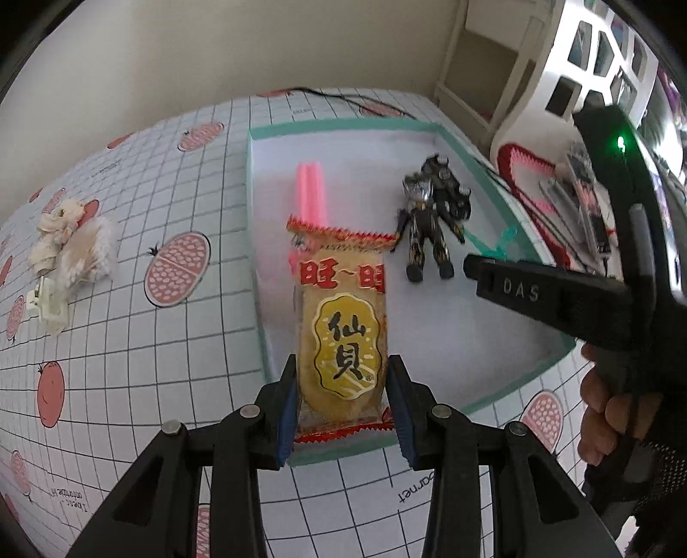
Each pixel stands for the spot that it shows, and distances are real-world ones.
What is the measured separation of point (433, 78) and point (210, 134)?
46.9cm

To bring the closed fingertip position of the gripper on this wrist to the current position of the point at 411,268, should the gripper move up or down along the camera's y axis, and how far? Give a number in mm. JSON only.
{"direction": "up", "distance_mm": 54}

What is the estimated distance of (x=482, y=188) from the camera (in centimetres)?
23.2

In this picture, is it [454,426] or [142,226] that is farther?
[142,226]

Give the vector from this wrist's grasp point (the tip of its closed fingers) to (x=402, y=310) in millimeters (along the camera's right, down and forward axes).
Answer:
(42, -24, 51)

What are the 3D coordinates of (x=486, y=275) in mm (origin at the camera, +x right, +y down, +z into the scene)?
(69, -9, 113)

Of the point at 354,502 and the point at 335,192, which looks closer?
the point at 354,502

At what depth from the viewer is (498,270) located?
106 millimetres

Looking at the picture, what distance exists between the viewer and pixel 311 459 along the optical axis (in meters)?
0.113

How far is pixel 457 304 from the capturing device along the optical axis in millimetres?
187

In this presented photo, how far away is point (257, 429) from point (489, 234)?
24.8 centimetres

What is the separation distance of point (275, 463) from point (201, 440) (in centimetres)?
2.6

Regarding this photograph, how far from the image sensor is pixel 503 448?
0.061 meters

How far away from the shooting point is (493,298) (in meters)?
0.109

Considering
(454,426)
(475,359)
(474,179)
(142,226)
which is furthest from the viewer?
(474,179)

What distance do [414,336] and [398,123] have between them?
0.801 ft

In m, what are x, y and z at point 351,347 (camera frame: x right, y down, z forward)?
(0.004, 0.022, 0.107)

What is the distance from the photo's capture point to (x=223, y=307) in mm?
174

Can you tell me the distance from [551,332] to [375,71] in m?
0.537

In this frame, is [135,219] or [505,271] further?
[135,219]

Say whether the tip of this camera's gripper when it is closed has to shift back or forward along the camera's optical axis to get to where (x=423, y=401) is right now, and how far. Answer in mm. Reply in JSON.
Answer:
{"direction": "back", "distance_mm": 45}

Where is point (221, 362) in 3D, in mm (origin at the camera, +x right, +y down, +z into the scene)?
(-80, 45, 158)

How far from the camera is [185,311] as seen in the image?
6.68 inches

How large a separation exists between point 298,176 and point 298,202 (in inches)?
1.25

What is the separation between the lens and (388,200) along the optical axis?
22.6cm

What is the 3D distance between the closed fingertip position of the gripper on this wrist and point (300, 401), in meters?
0.034

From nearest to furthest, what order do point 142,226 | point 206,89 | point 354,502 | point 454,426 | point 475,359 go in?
point 454,426, point 354,502, point 475,359, point 142,226, point 206,89
